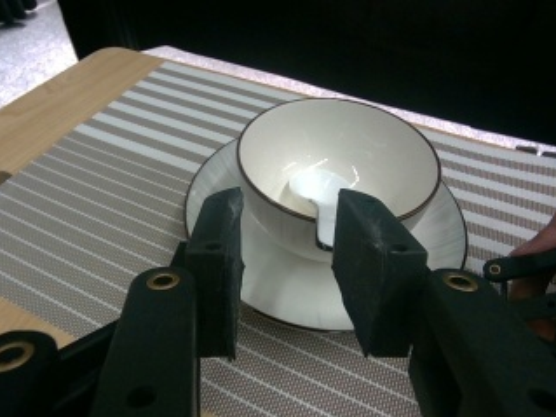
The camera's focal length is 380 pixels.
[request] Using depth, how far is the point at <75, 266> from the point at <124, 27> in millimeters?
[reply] Approximately 1236 millimetres.
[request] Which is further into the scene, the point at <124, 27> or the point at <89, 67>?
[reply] The point at <124, 27>.
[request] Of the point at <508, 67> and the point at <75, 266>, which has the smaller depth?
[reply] The point at <75, 266>.
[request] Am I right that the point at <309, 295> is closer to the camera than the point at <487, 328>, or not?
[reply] Nope.
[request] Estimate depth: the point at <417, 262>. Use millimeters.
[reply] Approximately 76 millimetres.
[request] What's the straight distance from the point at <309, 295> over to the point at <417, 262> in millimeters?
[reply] Approximately 160 millimetres.
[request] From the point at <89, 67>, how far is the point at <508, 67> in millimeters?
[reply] Approximately 1053 millimetres.
